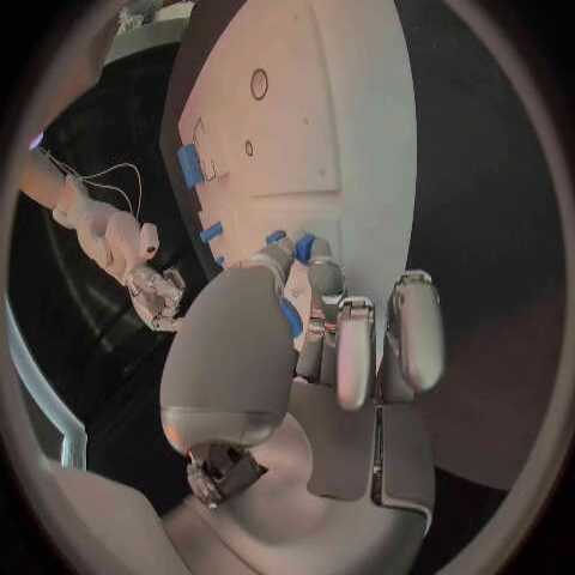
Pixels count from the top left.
### From this vantage point, how far off is pixel (147,332)?
Pixel (147,332) sits about 1.06 m away.

### From this vantage point, how far off is pixel (150,357)?
Pixel (150,357) sits about 0.98 m away.

### From this vantage point, how far off is pixel (237,205)?
Pixel (237,205) sits about 0.20 m away.

### From this vantage point, how far off is pixel (267,144)?
Pixel (267,144) sits about 0.12 m away.

### From this vantage point, how far off is pixel (325,151)?
Pixel (325,151) sits about 0.09 m away.

### From this vantage point, how far off is pixel (162,221)?
Pixel (162,221) sits about 0.58 m away.

### Give the depth of pixel (213,200) relative to the camera.
It's roughly 0.25 m from the lens.

### Give an estimate of the distance between pixel (213,200) and pixel (162,221).
Looks like 0.56 m.

